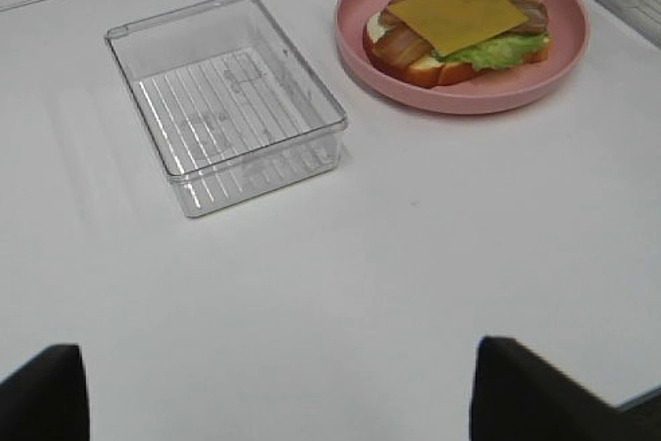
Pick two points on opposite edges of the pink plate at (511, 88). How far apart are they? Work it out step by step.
Physical size ≈ 20.4 cm
Opposite edges: (336, 32), (589, 32)
Size in pixels = 589 − 336 = 253 px
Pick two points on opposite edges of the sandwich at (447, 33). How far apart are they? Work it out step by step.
Physical size ≈ 15.4 cm
Opposite edges: (366, 54), (546, 9)
Size in pixels = √((546 − 366)² + (54 − 9)²) = 186 px
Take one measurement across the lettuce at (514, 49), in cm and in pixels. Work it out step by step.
Physical size ≈ 7.6 cm
Opposite edges: (460, 63), (547, 41)
Size in pixels = √((547 − 460)² + (63 − 41)²) = 90 px
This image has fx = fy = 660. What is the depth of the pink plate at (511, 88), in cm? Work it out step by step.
Distance = focal length × physical size ÷ size in pixels = 660 × 20.4 ÷ 253 = 53.2 cm
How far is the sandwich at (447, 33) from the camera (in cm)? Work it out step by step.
Distance = focal length × physical size ÷ size in pixels = 660 × 15.4 ÷ 186 = 54.6 cm
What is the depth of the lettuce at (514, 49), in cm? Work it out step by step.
Distance = focal length × physical size ÷ size in pixels = 660 × 7.6 ÷ 90 = 55.7 cm
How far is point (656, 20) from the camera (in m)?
0.589
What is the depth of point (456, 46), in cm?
53.2
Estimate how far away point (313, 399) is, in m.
0.377
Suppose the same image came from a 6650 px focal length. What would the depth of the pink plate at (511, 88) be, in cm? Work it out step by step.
Distance = focal length × physical size ÷ size in pixels = 6650 × 20.4 ÷ 253 = 536.2 cm
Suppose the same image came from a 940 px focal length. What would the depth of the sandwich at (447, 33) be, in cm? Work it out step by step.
Distance = focal length × physical size ÷ size in pixels = 940 × 15.4 ÷ 186 = 77.8 cm
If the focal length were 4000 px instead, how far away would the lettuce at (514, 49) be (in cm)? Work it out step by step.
Distance = focal length × physical size ÷ size in pixels = 4000 × 7.6 ÷ 90 = 337.8 cm
